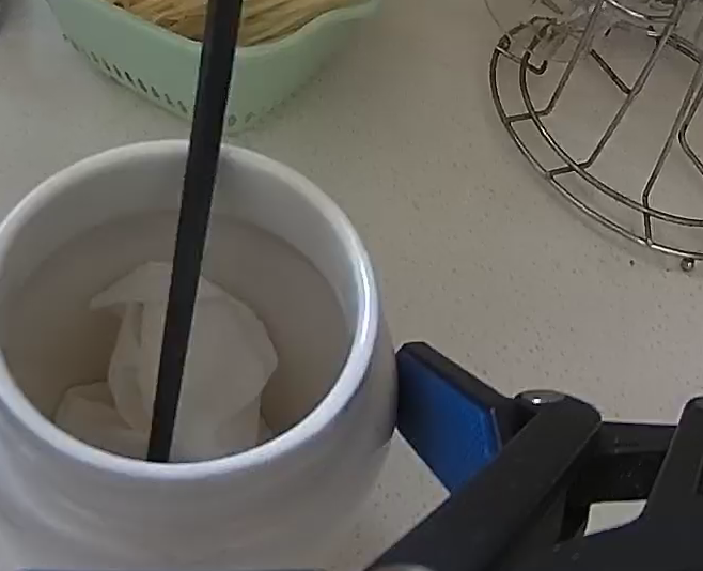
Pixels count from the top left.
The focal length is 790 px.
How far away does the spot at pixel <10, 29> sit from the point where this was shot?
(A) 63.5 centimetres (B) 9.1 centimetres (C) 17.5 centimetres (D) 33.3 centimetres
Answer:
D
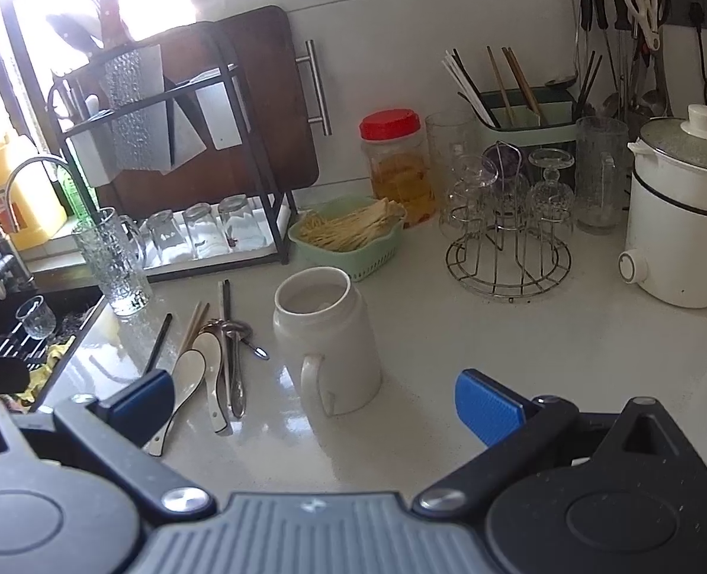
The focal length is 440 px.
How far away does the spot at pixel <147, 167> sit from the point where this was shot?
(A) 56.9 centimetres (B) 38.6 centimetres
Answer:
A
